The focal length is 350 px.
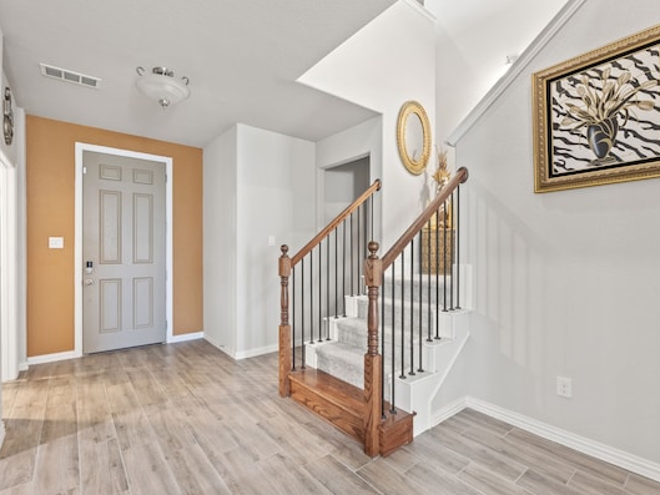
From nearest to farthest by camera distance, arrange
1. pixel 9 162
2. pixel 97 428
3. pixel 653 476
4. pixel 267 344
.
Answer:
pixel 653 476 < pixel 97 428 < pixel 9 162 < pixel 267 344

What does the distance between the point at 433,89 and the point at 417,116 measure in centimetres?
57

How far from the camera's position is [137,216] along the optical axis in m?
4.12

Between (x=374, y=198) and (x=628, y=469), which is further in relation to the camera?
(x=374, y=198)

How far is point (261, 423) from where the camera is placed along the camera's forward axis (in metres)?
2.36

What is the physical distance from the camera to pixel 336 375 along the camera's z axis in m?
2.71

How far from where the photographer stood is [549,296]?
2197 millimetres

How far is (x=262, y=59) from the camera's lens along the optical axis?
2529 mm

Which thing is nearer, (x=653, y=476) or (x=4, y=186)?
(x=653, y=476)

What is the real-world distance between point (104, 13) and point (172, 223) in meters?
2.64

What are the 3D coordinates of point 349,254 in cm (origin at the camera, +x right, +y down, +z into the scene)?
(25, 10, 451)

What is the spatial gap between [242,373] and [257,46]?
9.01 feet

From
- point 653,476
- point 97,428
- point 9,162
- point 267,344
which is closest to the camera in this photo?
point 653,476

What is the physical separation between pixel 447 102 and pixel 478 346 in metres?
3.61

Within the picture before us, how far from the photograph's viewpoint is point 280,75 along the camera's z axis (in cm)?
275

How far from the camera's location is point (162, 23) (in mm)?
2111

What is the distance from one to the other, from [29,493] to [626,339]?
3.15m

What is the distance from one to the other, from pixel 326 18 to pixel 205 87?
1.35 metres

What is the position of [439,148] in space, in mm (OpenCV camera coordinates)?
(1411, -1271, 4537)

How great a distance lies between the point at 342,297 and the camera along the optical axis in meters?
4.47

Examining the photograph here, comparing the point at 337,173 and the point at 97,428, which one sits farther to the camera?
the point at 337,173

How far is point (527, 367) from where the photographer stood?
2.30 meters

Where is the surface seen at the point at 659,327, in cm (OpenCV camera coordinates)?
(169, 41, 181)
